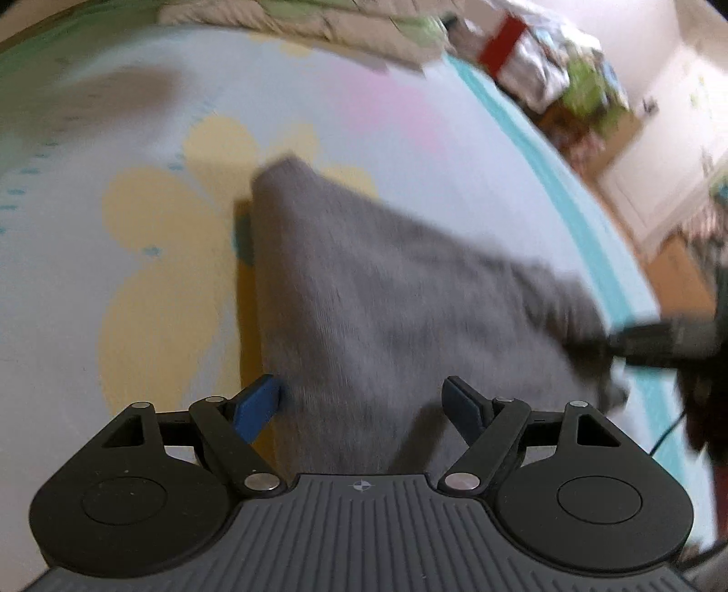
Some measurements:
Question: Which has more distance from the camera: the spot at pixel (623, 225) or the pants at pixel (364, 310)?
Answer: The spot at pixel (623, 225).

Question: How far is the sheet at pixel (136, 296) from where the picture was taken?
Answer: About 16 cm.

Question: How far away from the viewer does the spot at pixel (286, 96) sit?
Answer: About 34 cm.

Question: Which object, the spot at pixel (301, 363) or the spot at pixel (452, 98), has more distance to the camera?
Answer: The spot at pixel (452, 98).

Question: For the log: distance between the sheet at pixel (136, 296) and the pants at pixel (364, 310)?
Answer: About 13 cm.

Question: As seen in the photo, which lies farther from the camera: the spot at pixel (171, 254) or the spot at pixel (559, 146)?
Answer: The spot at pixel (559, 146).

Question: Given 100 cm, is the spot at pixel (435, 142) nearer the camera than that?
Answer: Yes.

